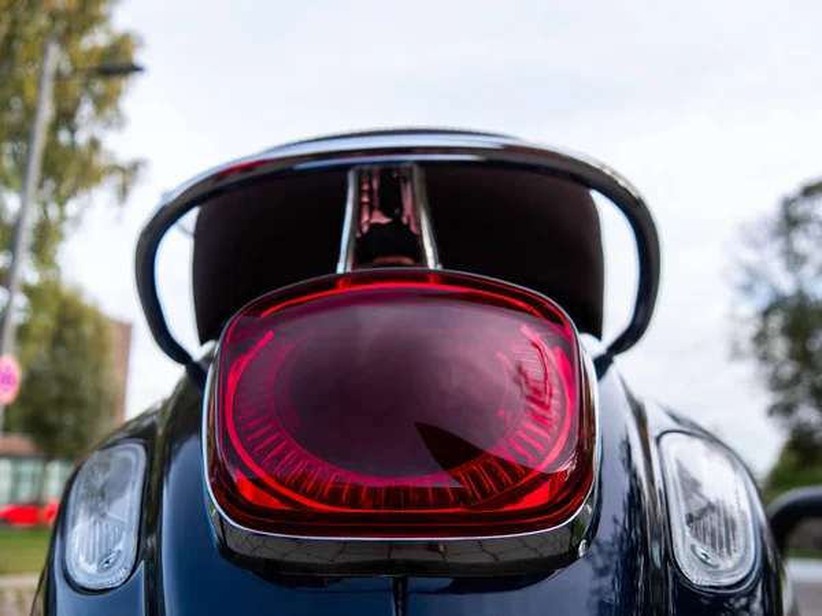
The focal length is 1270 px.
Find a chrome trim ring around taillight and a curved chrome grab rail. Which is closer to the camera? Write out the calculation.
Chrome trim ring around taillight: pixel (413, 549), depth: about 48.0 cm
Curved chrome grab rail: pixel (403, 155), depth: about 55.5 cm
Depths: 48.0 < 55.5
Closer to the camera: chrome trim ring around taillight
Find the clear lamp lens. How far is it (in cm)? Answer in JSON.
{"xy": [708, 511], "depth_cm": 56.2}
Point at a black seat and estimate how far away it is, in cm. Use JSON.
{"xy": [461, 216], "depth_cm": 70.6}
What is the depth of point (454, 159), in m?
0.555
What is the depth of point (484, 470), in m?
0.490
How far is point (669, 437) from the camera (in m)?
0.601
